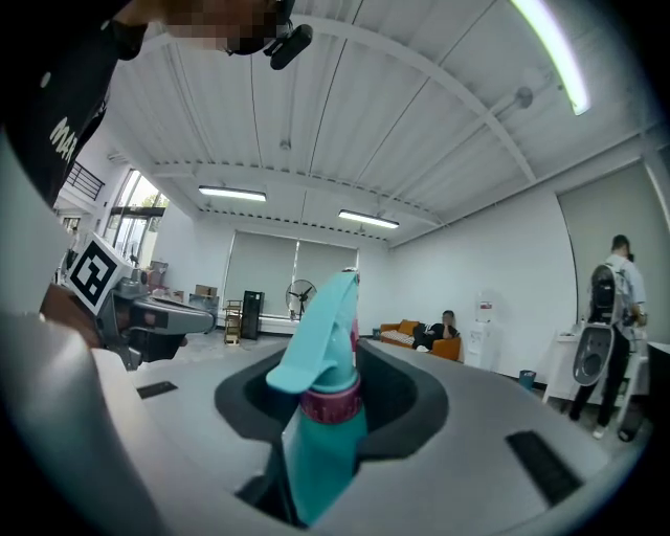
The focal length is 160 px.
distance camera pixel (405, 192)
It's about 2.28 m away.
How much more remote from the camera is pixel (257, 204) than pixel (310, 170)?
About 0.98 m further away.
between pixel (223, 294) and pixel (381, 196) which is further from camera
Pixel (223, 294) is more distant.
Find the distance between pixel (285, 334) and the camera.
Estimated at 3.38 m.
